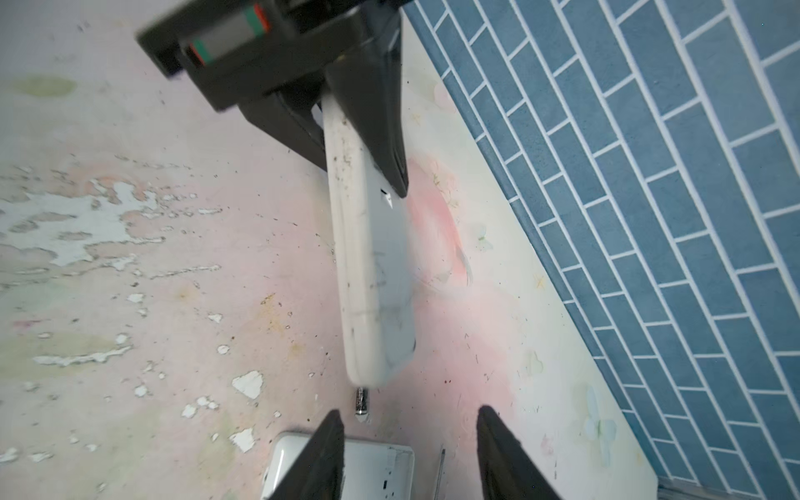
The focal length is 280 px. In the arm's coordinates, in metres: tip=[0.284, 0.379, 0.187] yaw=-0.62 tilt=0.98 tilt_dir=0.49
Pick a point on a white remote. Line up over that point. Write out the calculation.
White remote: pixel (371, 259)
Where the gripper would land: (284, 399)
Offset right in the image ≈ -0.008 m (measured parallel to the ground, though from here the point appears right of the landing spot)
Offset up in the image ≈ 0.057 m
Image right, in the arm's axes = (cos(yaw), sin(yaw)) = (cos(-0.62), sin(-0.62)) = (0.814, -0.581)
Image up, in the arm's axes = (-sin(yaw), cos(yaw)) = (0.581, 0.814)
Move = offset right × image right + offset up × image up = -0.008 × (0.814, -0.581) + 0.057 × (0.581, 0.814) = (0.027, 0.051) m
New position = tip + move = (0.284, 0.379) + (0.027, 0.051) = (0.311, 0.430) m
Distance to move = √(0.027² + 0.051²) = 0.058 m
Lined up already (within 0.02 m)? 0.058 ≥ 0.02, so no
